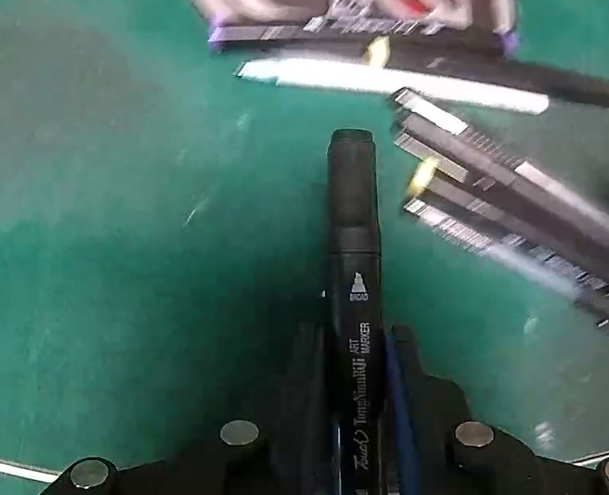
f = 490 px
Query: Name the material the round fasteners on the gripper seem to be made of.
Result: Metal
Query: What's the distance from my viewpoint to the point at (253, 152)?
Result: 0.188 m
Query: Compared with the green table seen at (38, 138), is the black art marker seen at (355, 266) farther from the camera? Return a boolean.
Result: False
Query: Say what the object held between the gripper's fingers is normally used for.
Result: Drawing and coloring
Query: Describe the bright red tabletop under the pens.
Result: The tabletop is green, not red.
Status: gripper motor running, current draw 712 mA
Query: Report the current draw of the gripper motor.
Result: The gripper motor is drawing 712 mA.
